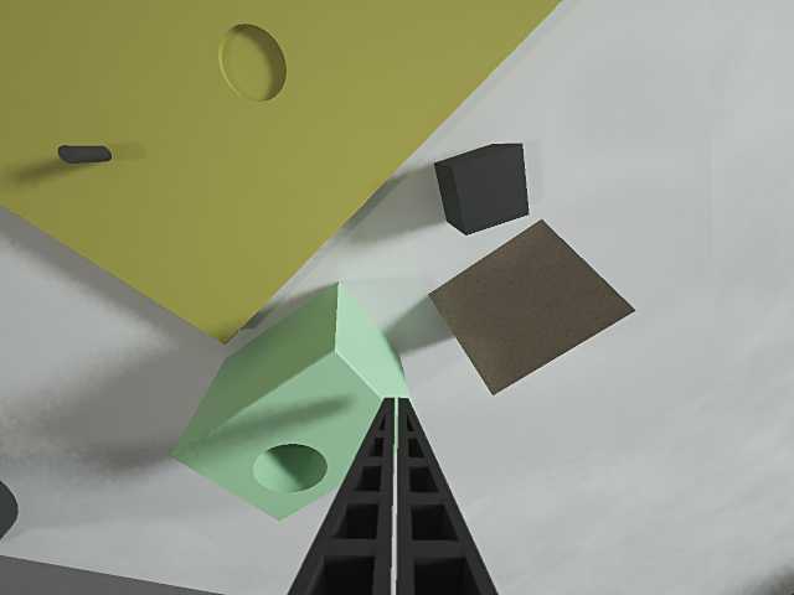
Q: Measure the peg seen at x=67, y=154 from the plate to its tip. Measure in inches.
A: About 0.6 inches.
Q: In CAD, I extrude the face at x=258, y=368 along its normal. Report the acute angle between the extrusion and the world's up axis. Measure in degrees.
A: About 90 deg.
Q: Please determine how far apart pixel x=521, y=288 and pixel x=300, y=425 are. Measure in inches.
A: About 4.4 inches.
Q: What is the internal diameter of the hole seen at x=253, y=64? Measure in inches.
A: About 0.8 inches.
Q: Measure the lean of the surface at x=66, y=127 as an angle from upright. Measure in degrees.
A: About 90 deg.
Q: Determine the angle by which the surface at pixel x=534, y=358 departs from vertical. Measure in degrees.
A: About 35 deg.
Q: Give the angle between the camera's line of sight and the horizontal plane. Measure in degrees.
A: About 63 deg.
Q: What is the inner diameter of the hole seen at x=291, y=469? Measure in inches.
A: About 1.1 inches.
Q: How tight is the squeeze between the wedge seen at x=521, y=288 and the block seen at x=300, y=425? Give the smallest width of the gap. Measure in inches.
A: About 1.3 inches.
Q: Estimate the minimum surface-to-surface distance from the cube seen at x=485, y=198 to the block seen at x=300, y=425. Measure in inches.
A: About 2.3 inches.
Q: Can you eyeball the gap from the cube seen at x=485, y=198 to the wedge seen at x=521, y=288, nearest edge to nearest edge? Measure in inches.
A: About 0.8 inches.
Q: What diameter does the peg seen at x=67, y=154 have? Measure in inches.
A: About 0.2 inches.
